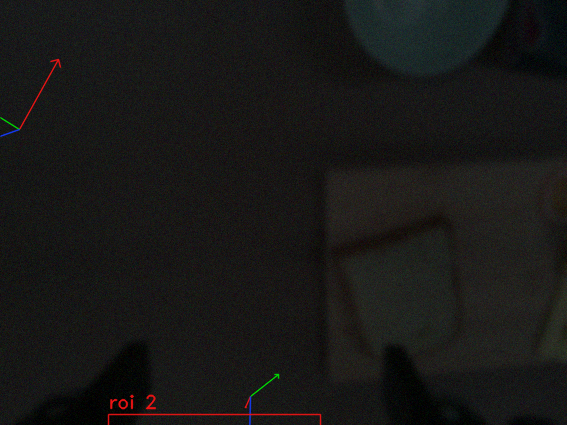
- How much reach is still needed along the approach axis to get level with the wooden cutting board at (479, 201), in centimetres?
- Around 21.6 cm forward.
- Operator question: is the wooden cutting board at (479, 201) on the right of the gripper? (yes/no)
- Yes
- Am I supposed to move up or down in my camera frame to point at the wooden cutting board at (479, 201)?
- Should be up.
